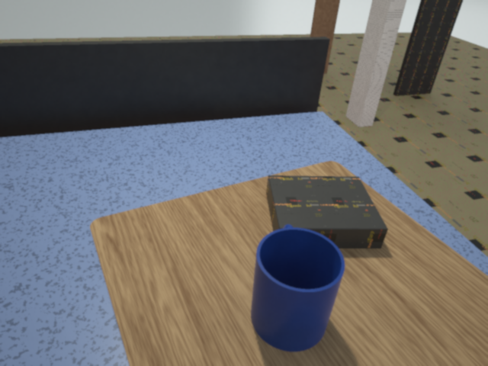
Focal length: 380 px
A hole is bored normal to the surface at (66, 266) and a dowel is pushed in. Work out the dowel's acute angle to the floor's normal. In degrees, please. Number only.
0
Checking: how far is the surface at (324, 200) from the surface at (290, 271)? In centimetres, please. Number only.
14
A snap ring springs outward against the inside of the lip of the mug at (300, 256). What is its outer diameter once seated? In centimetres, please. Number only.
8
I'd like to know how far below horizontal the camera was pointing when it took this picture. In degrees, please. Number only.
34
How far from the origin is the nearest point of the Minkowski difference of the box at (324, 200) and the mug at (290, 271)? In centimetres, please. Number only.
3
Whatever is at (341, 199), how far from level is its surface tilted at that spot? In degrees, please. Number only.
0
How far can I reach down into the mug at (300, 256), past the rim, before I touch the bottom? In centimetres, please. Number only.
8
